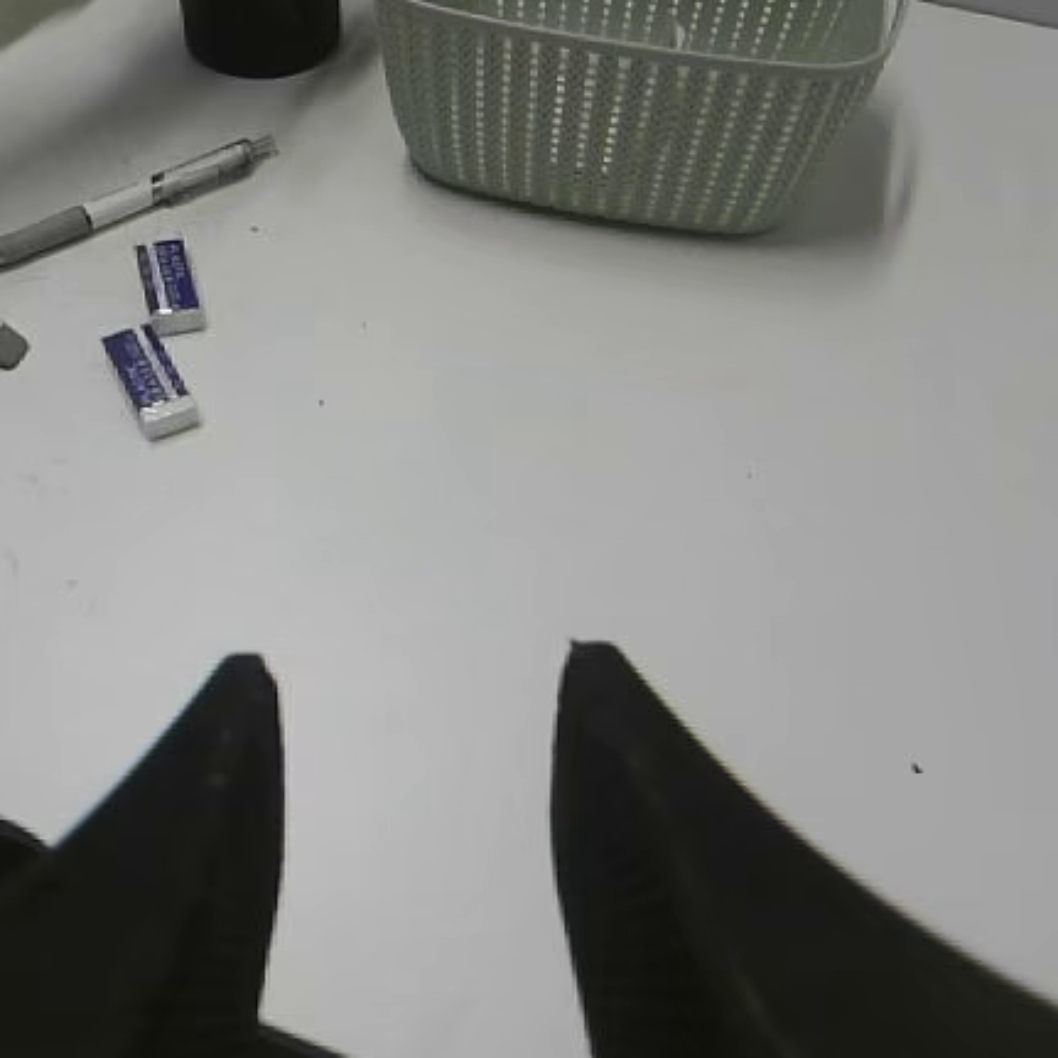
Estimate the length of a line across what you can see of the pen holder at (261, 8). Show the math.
True span ≈ 7.3 cm
Edges: (182, 13), (337, 13)
Apparent span = 337 − 182 = 155 px
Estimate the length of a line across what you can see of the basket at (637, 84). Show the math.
True span ≈ 18.7 cm
Edges: (391, 90), (867, 90)
Apparent span = 867 − 391 = 476 px
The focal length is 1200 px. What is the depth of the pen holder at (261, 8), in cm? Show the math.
Depth = focal length × true span ÷ apparent span = 1200 × 7.3 ÷ 155 = 56.5 cm
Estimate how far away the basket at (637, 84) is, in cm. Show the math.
Depth = focal length × true span ÷ apparent span = 1200 × 18.7 ÷ 476 = 47.1 cm
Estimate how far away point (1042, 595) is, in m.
0.403
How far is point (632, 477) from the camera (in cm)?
43.2
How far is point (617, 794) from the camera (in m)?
0.095
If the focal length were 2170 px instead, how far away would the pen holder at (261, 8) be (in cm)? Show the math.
Depth = focal length × true span ÷ apparent span = 2170 × 7.3 ÷ 155 = 102.2 cm
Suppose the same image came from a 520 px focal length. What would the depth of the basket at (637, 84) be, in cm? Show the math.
Depth = focal length × true span ÷ apparent span = 520 × 18.7 ÷ 476 = 20.4 cm
